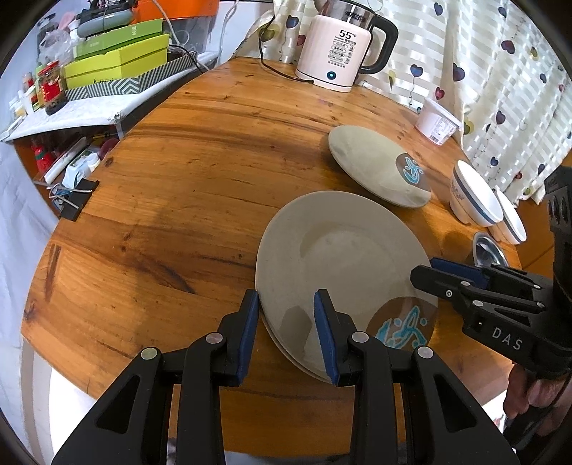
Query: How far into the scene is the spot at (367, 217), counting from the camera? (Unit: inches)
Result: About 7.1 in
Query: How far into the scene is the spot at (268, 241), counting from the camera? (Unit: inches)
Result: About 5.4 in
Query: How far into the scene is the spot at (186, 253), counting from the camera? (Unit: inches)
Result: About 5.9 in
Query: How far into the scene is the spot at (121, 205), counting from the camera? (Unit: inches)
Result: About 6.1 in
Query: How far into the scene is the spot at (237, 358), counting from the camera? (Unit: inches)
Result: About 2.7 in
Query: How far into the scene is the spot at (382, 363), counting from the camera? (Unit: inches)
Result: About 2.4 in
